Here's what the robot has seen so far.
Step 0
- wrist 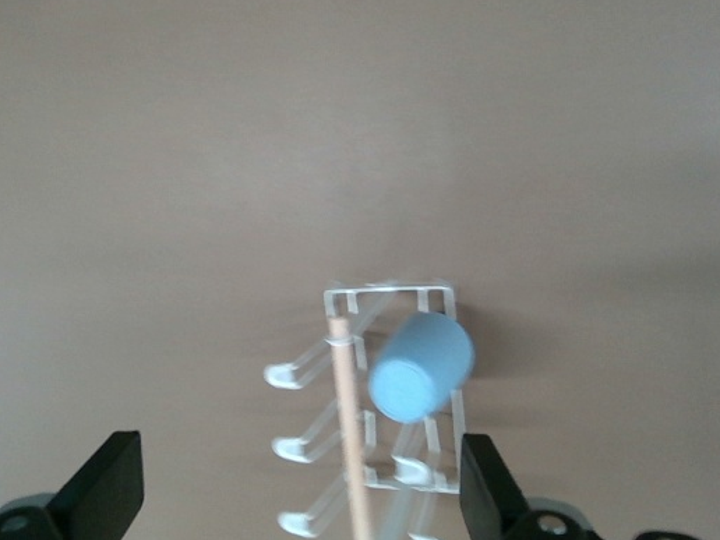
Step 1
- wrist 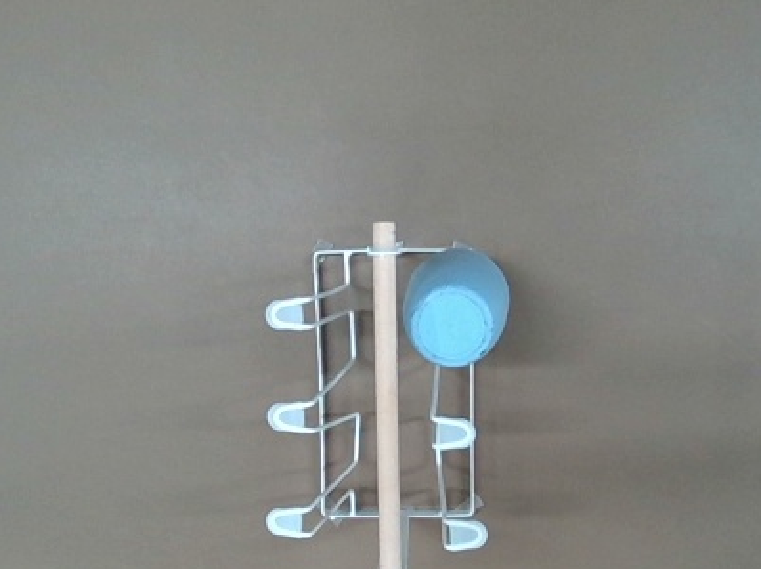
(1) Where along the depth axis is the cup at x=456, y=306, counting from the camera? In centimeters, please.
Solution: About 46.4cm.
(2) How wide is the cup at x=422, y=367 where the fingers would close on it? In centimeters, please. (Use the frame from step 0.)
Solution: About 6.6cm.
